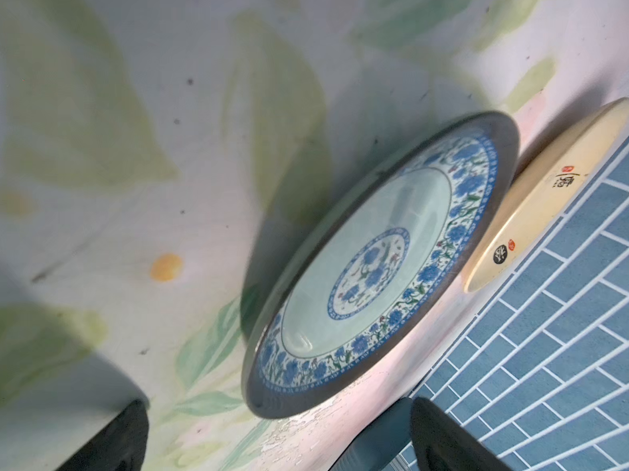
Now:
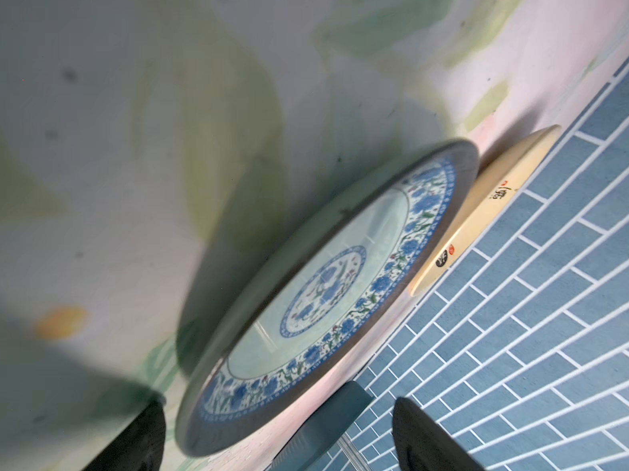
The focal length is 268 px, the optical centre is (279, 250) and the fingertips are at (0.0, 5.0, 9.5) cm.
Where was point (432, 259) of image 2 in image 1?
[484, 247]
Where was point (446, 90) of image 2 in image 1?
[479, 72]
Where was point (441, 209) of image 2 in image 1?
[487, 190]
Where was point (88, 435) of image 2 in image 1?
[172, 381]
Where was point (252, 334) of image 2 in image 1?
[299, 303]
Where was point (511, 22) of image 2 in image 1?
[544, 0]
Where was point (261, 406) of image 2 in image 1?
[311, 388]
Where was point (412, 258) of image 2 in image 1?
[461, 245]
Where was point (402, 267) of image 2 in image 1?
[450, 255]
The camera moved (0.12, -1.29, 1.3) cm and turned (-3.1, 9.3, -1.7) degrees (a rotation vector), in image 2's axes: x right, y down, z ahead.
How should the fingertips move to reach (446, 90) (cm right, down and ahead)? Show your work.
Same point in image 1: (479, 72)
Lens distortion: small
Corrected for the turn = (479, 72) rotated by (3.1, -9.3, 1.7) degrees = (428, 75)
Shift in x = 428 - 446 = -18 px
Pixels from centre = 428 - 279 = 149 px
Depth = (focal length × move right - pixels from centre × move ahead) / shift = (268 × 0.12 - 149 × 1.3) / (-18) = (32.16 - 193.7) / (-18) = -161.54 / (-18) = 9.0 cm
Right of the camera ≈ 5.6 cm
Down from the camera ≈ -5.1 cm
Offset = (right, down, depth) - fingertips = (5.6, -5.1, 9.0) - (0.0, 5.0, 9.5) = (5.6, -10.1, -0.5) cm
Between the fingers? no
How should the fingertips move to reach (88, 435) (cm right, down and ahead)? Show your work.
Same point in image 1: (172, 381)
Lens distortion: small
Corrected for the turn = (172, 381) rotated by (3.1, -9.3, 1.7) degrees = (117, 369)
Shift in y = 369 - 435 = -66 px
Pixels from centre = 369 - 250 = 119 px
Depth = (focal length × move down - pixels from centre × move ahead) / shift = (268 × (-1.29) - 119 × 1.3) / (-66) = (-345.72 - 154.7) / (-66) = -500.42 / (-66) = 7.6 cm
Right of the camera ≈ -5.4 cm
Down from the camera ≈ 4.9 cm
Offset = (right, down, depth) - fingertips = (-5.4, 4.9, 7.6) - (0.0, 5.0, 9.5) = (-5.4, -0.1, -1.9) cm
Between the fingers? no
